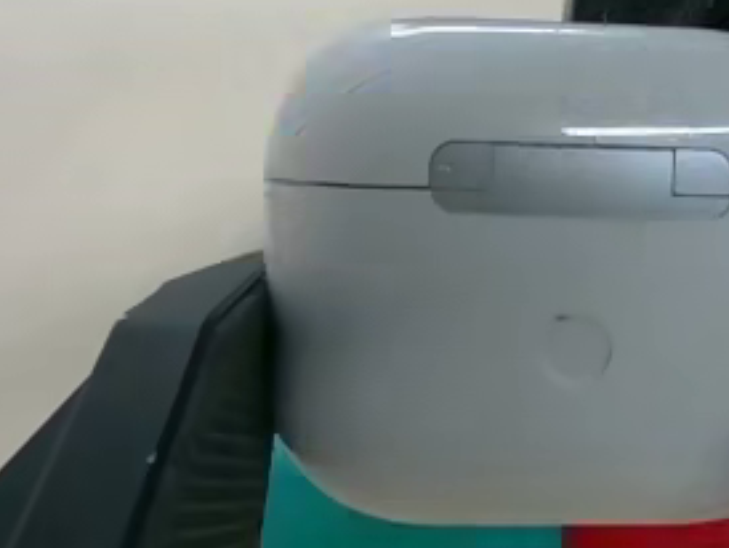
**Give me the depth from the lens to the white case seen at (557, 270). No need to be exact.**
89 millimeters

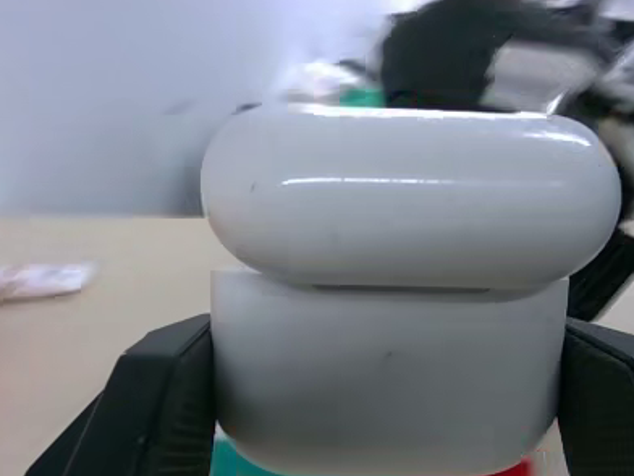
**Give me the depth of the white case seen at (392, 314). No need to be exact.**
85 millimeters

